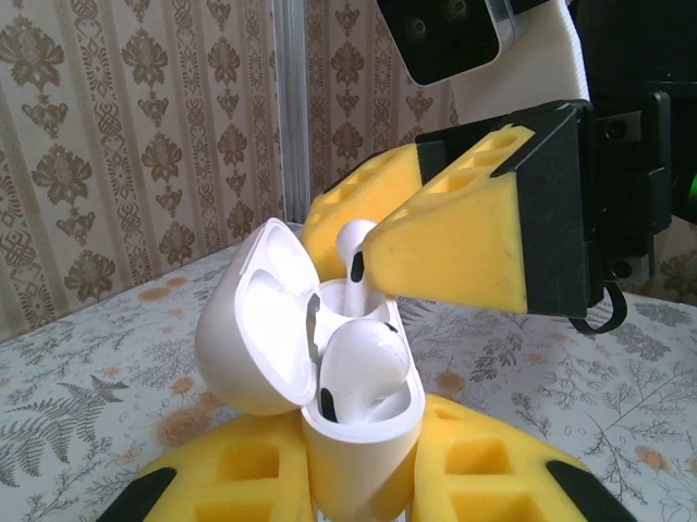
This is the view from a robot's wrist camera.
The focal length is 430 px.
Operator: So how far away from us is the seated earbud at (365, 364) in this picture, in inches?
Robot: Maybe 2.7 in.
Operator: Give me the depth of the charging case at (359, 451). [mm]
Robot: The camera is 63 mm from the charging case at (359, 451).
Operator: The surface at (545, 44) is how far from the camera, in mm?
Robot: About 146 mm from the camera.
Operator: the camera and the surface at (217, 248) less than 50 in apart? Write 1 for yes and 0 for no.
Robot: 1
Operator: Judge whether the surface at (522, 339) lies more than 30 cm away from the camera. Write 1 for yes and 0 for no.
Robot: 1
